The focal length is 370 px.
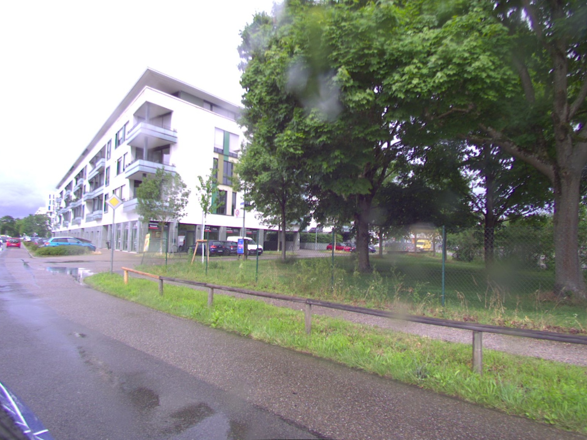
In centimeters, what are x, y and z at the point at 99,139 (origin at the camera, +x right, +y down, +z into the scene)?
(-3183, -1282, 6091)

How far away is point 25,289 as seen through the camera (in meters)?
10.1

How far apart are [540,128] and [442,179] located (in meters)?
17.8

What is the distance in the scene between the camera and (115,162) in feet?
151

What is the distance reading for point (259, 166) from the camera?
1654 cm

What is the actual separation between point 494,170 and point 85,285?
768 inches

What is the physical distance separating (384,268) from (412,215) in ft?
20.8

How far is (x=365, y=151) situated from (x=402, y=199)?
10.8 meters

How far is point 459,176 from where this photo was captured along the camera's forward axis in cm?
2260

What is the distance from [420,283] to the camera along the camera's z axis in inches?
567

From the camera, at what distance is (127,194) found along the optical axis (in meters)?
39.4

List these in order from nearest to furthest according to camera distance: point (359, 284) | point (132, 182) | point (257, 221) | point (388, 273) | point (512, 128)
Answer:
point (512, 128) → point (359, 284) → point (388, 273) → point (132, 182) → point (257, 221)

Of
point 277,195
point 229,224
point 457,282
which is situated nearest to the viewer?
point 457,282

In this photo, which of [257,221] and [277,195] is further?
[257,221]

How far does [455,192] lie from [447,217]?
7.95m

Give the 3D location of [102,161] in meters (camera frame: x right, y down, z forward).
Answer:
(-26.57, -7.90, 51.39)

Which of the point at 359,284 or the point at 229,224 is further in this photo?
the point at 229,224

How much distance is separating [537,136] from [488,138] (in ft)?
4.79

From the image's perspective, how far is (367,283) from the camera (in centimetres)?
1377

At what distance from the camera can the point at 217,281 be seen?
41.3 feet

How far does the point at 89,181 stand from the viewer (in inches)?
2490

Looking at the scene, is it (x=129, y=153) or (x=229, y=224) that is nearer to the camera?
(x=129, y=153)

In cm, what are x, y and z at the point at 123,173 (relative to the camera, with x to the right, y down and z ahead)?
(-1921, -502, 4168)
